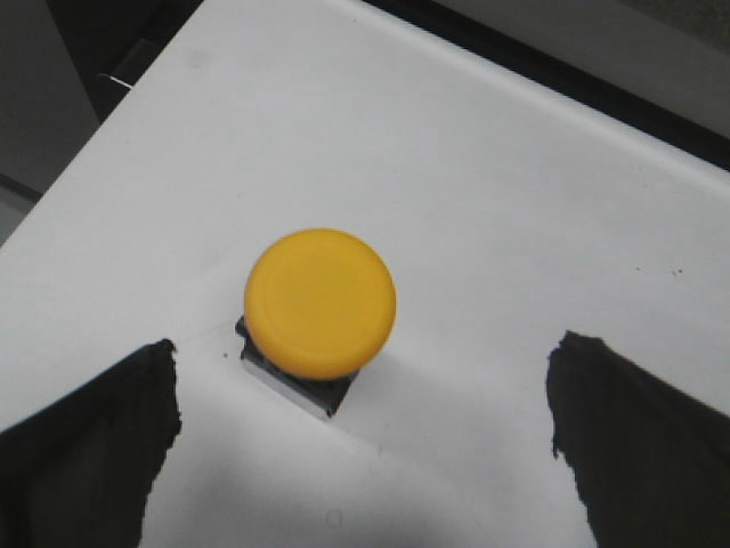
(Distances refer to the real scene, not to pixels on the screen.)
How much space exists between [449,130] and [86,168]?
0.511 ft

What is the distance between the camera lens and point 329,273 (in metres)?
0.142

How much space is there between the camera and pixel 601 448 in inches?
3.62

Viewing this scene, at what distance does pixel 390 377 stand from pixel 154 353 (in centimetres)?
12.3

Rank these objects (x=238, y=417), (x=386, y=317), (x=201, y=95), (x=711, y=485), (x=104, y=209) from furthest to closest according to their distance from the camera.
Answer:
1. (x=201, y=95)
2. (x=104, y=209)
3. (x=238, y=417)
4. (x=386, y=317)
5. (x=711, y=485)

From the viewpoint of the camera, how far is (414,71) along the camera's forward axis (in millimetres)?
270

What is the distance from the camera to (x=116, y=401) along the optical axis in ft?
0.273

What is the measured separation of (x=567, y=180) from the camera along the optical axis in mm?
258

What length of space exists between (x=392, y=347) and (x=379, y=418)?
1.05 inches

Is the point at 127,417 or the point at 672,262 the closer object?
the point at 127,417

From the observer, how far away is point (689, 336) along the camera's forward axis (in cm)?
23.6

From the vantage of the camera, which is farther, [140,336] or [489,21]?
[489,21]

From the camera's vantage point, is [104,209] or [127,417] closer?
[127,417]

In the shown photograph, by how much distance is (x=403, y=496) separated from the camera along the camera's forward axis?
0.195m

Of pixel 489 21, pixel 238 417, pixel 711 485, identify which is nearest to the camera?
pixel 711 485

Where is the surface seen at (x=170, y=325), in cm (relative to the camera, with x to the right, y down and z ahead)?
(-7.1, 2.8, 20.5)

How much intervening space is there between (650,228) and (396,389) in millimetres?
140

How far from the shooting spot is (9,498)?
0.060 m

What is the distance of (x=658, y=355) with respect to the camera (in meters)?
0.230

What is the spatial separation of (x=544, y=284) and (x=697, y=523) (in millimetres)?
169

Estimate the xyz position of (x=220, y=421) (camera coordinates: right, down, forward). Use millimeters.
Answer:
(-50, 60, 195)

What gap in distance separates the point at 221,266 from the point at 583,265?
0.151 m

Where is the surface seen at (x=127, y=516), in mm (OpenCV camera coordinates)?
(-36, 41, 86)
